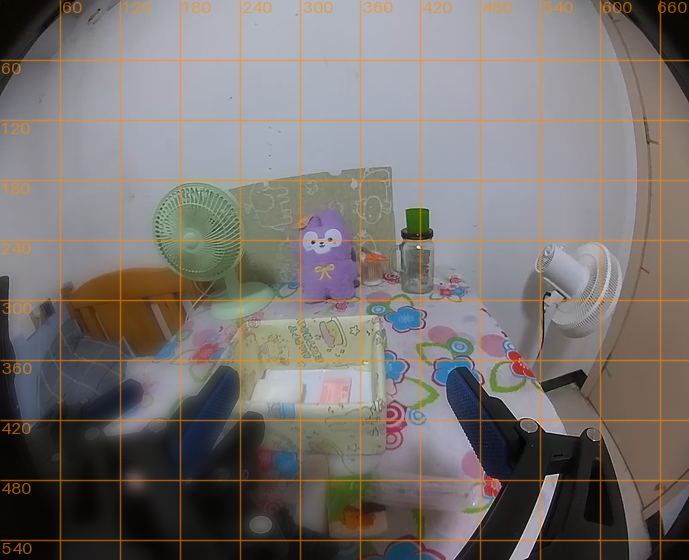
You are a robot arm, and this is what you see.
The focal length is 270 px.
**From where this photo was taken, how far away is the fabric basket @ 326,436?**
roughly 24.0 cm

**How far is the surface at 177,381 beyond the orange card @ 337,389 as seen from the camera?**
roughly 5.7 cm

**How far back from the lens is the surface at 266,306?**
roughly 61.9 cm

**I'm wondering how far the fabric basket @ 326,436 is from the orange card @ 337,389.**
roughly 10.1 cm

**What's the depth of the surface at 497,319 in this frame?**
roughly 77.8 cm

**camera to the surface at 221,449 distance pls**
roughly 8.7 cm

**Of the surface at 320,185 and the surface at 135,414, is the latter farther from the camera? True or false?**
false

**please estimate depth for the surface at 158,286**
roughly 71.9 cm

